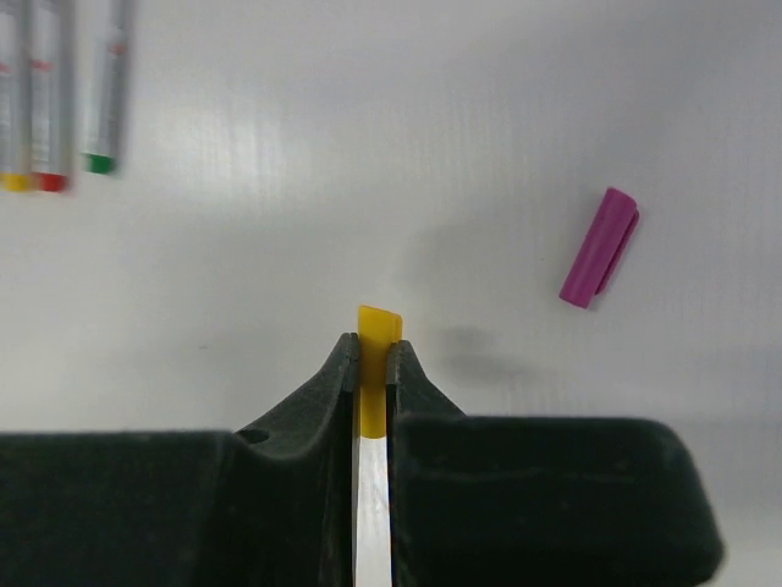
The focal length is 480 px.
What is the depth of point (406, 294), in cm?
18.8
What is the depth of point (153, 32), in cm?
20.1
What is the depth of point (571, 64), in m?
0.17
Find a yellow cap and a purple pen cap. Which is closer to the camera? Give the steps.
Yellow cap: pixel (379, 324), depth ≈ 14.2 cm
Purple pen cap: pixel (617, 217), depth ≈ 16.4 cm
Compare the depths: 14.2 < 16.4
Answer: yellow cap
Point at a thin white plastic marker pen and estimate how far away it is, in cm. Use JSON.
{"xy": [104, 127], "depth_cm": 20.8}
